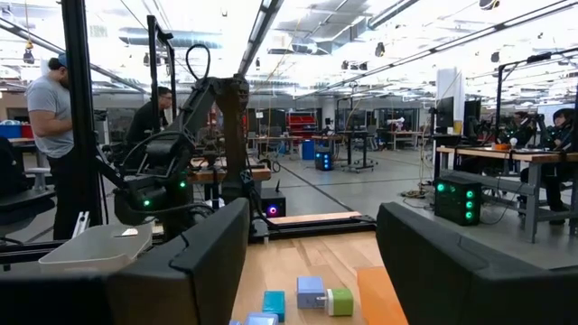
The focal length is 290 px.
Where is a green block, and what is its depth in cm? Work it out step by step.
Pixel: (340, 296)
Opposite edges: (326, 301), (352, 301)
Size in the image = 352 - 326 = 26 px
True size ≈ 4.1 cm
Depth = focal length * true size / size in the image = 290 * 4.1 / 26 = 45.7 cm
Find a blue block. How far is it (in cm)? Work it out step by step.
Pixel: (310, 283)
Opposite edges: (311, 276), (311, 308)
Size in the image = 308 - 276 = 32 px
True size ≈ 5.6 cm
Depth = focal length * true size / size in the image = 290 * 5.6 / 32 = 50.8 cm
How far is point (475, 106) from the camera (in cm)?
345.5
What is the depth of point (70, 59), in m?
0.651
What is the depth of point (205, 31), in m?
5.001
